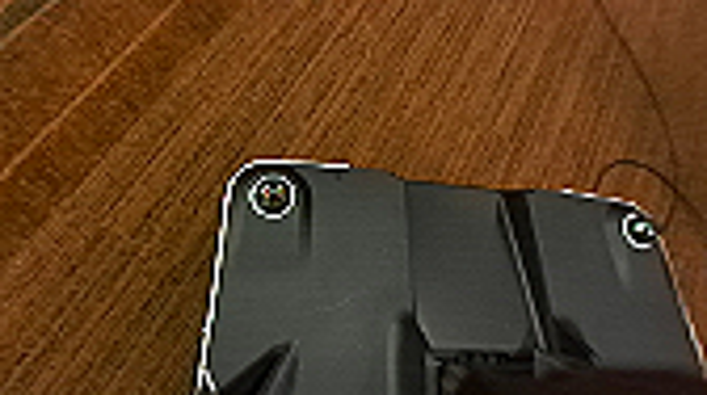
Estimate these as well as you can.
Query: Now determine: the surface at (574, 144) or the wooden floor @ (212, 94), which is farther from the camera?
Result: The surface at (574, 144), it's more distant.
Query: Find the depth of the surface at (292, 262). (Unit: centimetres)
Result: 43 cm.
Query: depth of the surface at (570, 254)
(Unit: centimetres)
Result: That's 53 cm.
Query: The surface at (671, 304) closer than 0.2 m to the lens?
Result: no
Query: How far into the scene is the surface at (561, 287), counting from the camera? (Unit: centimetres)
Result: I'd say 50 cm.
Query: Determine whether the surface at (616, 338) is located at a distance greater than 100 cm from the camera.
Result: no
